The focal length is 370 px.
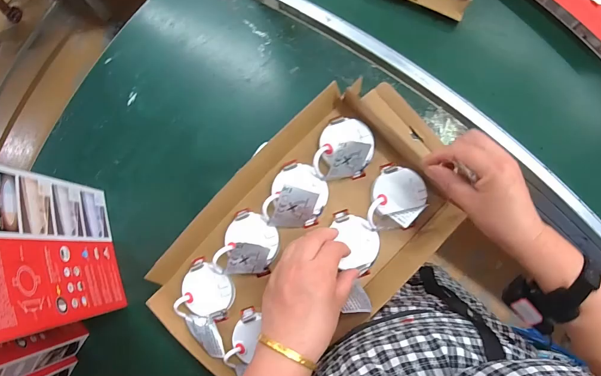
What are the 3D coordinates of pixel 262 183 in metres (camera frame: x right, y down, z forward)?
(-0.044, -0.005, 0.422)

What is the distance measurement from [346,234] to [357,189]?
0.055 meters

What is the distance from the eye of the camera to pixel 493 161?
11.30 inches

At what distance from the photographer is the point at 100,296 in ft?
1.407

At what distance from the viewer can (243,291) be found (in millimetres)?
413

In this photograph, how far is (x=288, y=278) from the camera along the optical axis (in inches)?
12.65

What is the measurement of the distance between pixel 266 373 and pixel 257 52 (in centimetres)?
44.5

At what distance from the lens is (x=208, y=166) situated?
52.1 centimetres

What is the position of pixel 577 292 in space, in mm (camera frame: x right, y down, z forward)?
(242, 86, 244)

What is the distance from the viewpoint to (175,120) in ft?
1.740

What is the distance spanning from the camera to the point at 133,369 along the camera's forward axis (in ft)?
1.696

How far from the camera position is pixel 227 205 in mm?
404

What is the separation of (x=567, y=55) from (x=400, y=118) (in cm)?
41.9

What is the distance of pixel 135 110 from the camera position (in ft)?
1.769

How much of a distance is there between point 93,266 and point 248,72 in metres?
0.353

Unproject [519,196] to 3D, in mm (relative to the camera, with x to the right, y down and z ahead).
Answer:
(189, 2, 278)

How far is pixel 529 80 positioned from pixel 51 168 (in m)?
0.855
